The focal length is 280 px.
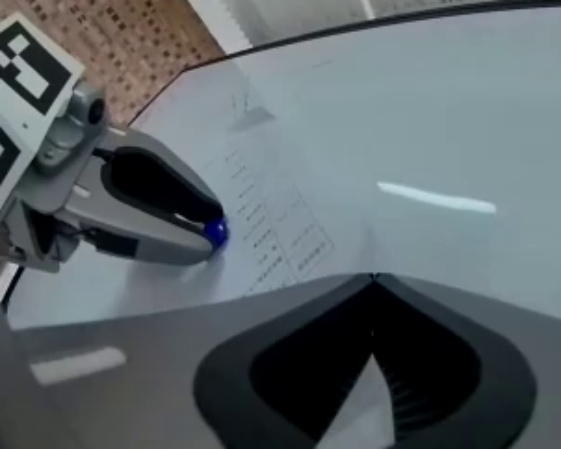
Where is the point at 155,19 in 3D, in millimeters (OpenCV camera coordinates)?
(-1004, -1352, 1688)

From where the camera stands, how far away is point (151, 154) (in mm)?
227

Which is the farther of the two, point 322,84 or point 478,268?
point 322,84

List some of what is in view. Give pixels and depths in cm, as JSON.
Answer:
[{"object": "sheet", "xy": [270, 205], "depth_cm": 21.6}]

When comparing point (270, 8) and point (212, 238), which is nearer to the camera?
point (212, 238)

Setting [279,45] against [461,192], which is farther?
[279,45]

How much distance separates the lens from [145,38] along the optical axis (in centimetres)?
172.0

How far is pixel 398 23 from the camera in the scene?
9.74 inches

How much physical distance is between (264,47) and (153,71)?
1.821 m

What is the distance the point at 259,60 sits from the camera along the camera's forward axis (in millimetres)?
443

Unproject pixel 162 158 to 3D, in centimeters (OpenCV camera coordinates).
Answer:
(-9.8, -4.9, 23.2)

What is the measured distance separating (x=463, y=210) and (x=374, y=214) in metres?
0.050

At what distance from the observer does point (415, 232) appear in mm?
133

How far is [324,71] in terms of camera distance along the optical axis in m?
0.282

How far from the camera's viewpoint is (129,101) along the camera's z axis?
1.865 m

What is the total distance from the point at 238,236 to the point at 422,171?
13.9 centimetres

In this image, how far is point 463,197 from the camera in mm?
122

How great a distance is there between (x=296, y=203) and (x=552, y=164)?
0.528 ft
